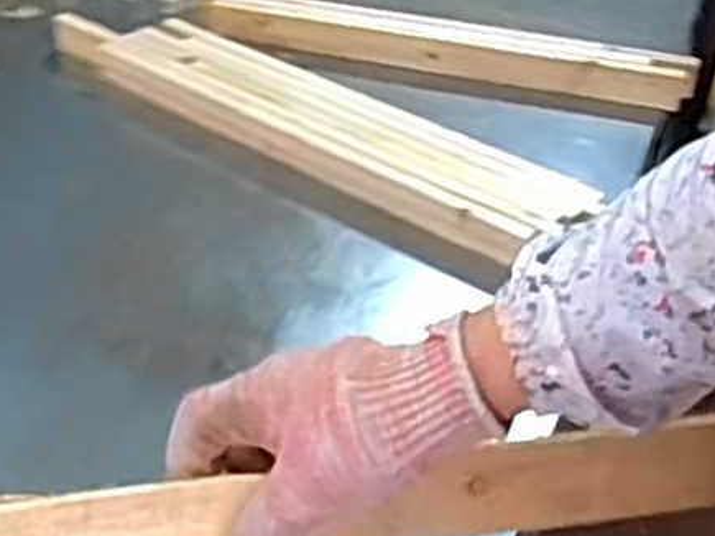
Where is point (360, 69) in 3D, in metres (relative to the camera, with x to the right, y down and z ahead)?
(0.003, -0.207, 1.124)

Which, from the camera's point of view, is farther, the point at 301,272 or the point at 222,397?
the point at 301,272

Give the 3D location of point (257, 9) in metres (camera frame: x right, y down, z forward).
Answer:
(-0.107, -0.276, 1.136)

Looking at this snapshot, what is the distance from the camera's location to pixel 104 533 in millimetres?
493

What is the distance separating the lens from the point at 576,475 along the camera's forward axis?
52.6 cm

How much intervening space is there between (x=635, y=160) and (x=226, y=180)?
38.7 centimetres

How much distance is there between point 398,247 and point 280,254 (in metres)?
0.100

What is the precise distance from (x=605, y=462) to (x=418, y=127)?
488 mm

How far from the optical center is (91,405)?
0.763 meters

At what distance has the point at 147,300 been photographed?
33.32 inches

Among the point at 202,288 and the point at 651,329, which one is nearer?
the point at 651,329

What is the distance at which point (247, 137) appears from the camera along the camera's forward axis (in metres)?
0.992

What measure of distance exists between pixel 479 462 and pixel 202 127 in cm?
57.0

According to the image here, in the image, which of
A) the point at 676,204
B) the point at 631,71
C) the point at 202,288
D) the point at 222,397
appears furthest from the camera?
the point at 631,71

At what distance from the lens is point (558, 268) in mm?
466

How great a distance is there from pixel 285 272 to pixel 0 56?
1.559ft

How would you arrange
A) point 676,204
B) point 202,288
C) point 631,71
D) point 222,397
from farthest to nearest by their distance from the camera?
point 631,71
point 202,288
point 222,397
point 676,204

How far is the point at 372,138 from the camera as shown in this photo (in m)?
0.954

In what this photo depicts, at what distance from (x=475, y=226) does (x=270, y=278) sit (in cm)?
17.1

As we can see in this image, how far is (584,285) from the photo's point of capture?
456mm

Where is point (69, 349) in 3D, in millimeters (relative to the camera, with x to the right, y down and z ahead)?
(-214, 60, 808)

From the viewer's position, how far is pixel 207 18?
1142 millimetres

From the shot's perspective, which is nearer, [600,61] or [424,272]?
[424,272]
